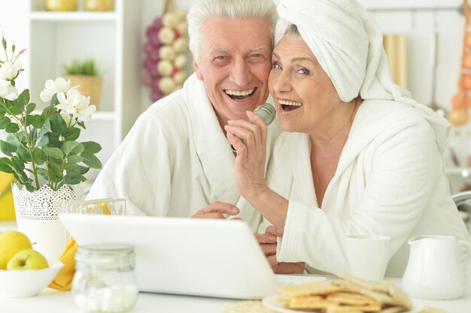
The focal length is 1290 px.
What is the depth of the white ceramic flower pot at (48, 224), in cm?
250.5
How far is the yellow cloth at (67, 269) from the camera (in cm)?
231.4
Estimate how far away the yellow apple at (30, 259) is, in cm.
225.4
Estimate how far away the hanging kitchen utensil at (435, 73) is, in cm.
474.1
